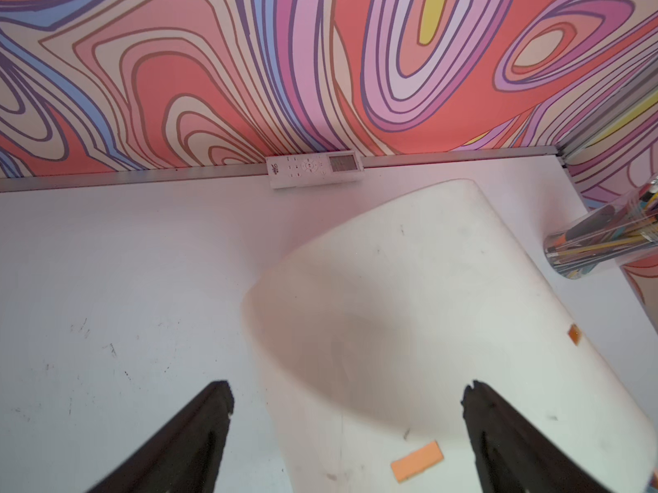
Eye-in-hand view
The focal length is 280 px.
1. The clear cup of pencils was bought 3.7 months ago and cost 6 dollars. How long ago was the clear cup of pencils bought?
3.7 months ago
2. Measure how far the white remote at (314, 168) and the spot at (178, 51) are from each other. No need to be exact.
The direct distance between the white remote at (314, 168) and the spot at (178, 51) works out to 21 cm.
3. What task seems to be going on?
Possibly picking up a small orange piece
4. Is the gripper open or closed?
The gripper is open.
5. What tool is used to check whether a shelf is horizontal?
A spirit level
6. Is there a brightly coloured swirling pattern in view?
Yes, there is a colourful swirling pattern behind the white surface.
